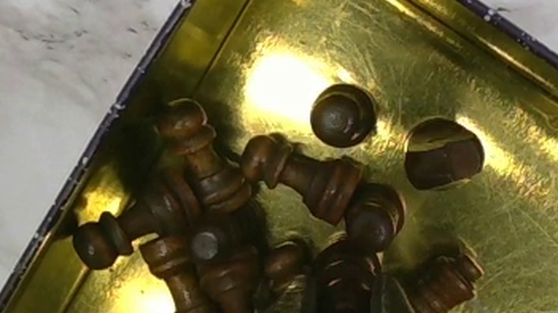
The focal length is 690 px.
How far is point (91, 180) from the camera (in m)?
0.143
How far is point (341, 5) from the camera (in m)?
0.171
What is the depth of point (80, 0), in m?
0.175
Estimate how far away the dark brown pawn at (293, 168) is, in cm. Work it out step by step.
Real size ≈ 2.7 cm
Opposite edges: (247, 145), (351, 197)
Size in pixels = √((351 - 247)² + (197 - 145)²) = 116 px
Depth = focal length · real size / size in pixels = 690 · 2.7 / 116 = 16.1 cm
